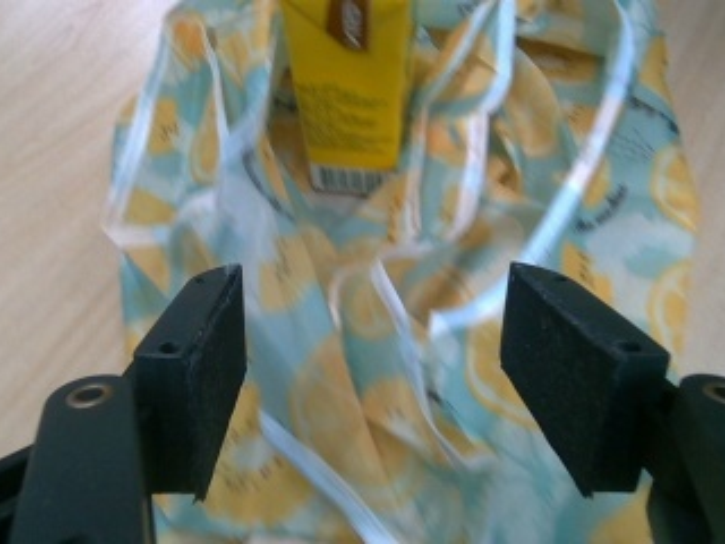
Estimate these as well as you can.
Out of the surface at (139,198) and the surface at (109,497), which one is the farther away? The surface at (139,198)
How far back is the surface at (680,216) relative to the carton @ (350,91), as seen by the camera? Approximately 40 mm
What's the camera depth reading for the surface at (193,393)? Approximately 69 mm
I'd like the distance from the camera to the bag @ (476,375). Approximately 183 mm
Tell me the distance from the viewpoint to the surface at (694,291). Approximately 219 mm
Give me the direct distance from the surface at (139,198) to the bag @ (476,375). Approximately 156 mm
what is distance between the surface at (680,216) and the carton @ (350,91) Approximately 151 mm
